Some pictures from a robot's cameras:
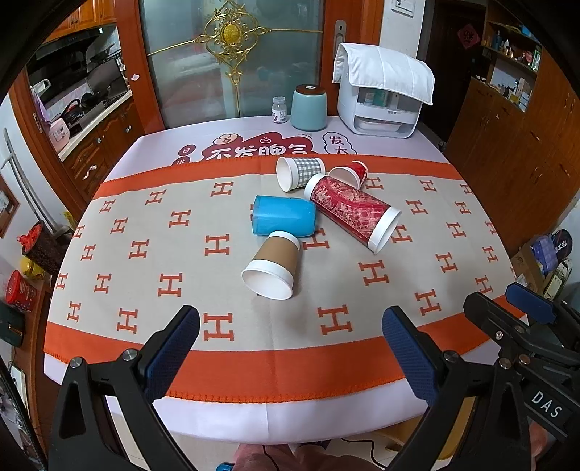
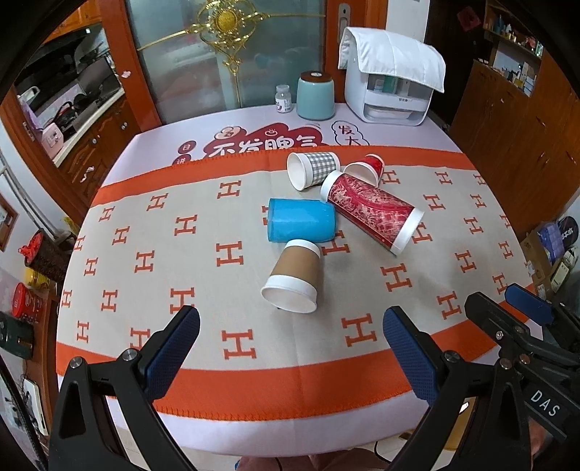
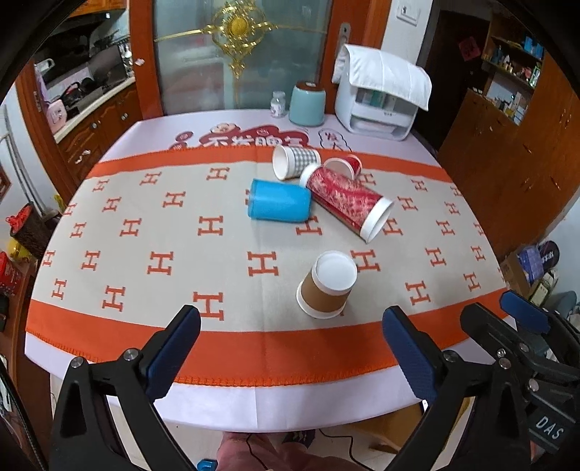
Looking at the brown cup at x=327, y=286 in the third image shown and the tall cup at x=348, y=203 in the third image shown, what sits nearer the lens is the brown cup.
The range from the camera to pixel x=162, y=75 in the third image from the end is 56 cm.
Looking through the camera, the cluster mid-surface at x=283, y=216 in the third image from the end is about 38 cm away.
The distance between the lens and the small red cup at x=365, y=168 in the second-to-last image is 39 cm.
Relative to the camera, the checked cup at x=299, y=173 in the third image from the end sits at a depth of 45 cm.
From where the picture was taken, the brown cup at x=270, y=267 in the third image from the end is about 31 cm away.
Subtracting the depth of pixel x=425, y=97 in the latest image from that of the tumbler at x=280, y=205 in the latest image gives -15 cm.
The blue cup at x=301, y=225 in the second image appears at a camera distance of 35 cm.
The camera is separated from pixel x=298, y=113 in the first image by 63 cm.
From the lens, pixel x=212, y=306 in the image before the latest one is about 34 cm away.
